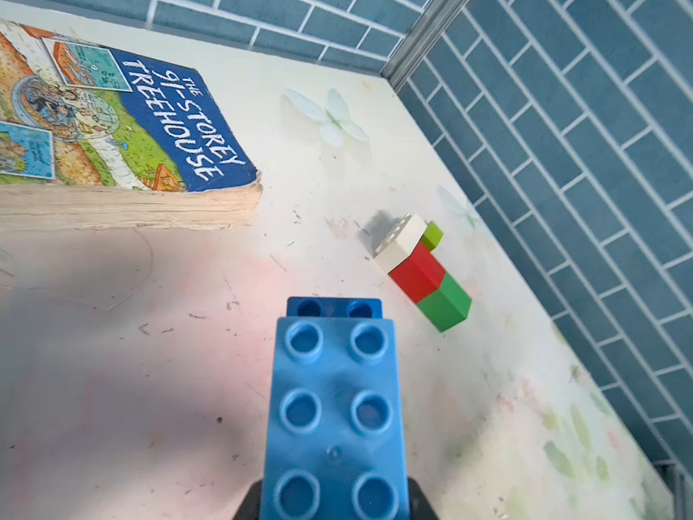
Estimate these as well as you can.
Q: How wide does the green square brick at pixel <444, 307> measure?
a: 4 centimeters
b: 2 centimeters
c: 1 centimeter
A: a: 4 centimeters
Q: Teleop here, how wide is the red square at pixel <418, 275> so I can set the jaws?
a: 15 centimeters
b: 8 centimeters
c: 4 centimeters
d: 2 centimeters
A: c: 4 centimeters
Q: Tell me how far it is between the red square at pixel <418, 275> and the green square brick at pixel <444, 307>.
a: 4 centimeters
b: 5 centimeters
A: a: 4 centimeters
